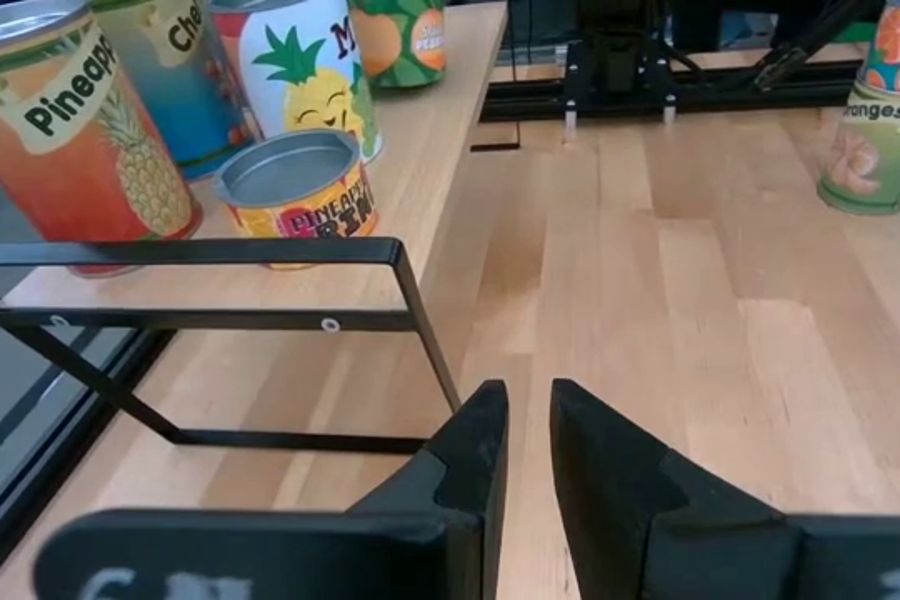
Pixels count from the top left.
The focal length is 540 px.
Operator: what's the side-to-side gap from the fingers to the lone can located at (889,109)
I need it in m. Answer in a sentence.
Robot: Measured sideways from the fingers, the position of the lone can located at (889,109) is 0.286 m to the right.
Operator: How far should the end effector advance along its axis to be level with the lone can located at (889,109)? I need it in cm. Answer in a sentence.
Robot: Measured along the approach axis, the fingertips are short of the lone can located at (889,109) by 31.4 cm.
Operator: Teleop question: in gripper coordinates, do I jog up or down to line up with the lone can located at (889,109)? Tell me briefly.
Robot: The gripper should go up.
